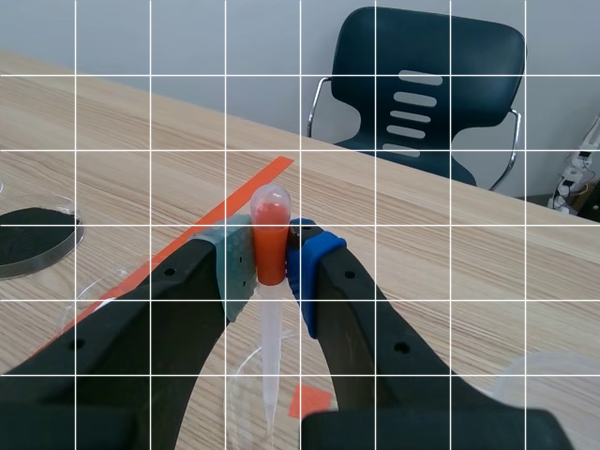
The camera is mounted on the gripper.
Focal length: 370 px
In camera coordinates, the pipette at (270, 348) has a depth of one hundred thirty-four millimetres.
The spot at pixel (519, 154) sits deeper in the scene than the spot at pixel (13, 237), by one thousand one hundred twenty-six millimetres.
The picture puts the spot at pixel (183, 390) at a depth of eighty-three millimetres.
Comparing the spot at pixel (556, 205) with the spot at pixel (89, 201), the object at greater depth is the spot at pixel (556, 205).
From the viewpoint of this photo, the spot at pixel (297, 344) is two hundred thirty-six millimetres away.
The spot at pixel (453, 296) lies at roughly two hundred eighty millimetres from the camera.
